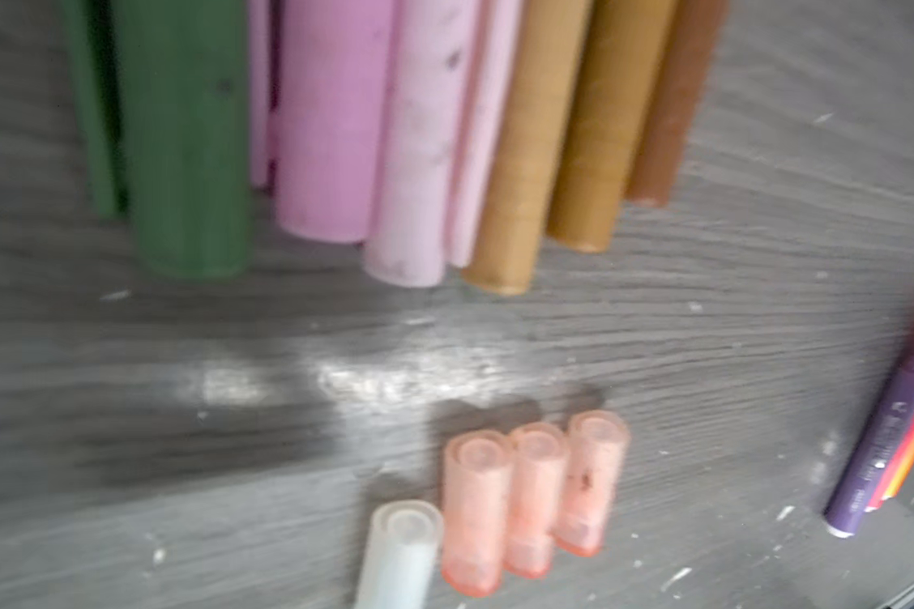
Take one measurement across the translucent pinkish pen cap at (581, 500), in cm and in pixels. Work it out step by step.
Physical span ≈ 3.8 cm
Endpoints: (569, 551), (604, 410)
Span in the image = √((604 − 569)² + (551 − 410)²) = 145 px
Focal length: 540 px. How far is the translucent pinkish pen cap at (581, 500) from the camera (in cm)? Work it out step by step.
Depth = focal length × physical span / span in the image = 540 × 3.8 / 145 = 14.2 cm
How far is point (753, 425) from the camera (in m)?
0.202
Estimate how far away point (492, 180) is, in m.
0.088
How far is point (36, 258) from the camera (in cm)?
6.9
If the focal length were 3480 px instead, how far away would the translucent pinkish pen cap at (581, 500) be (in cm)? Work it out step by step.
Depth = focal length × physical span / span in the image = 3480 × 3.8 / 145 = 91.2 cm
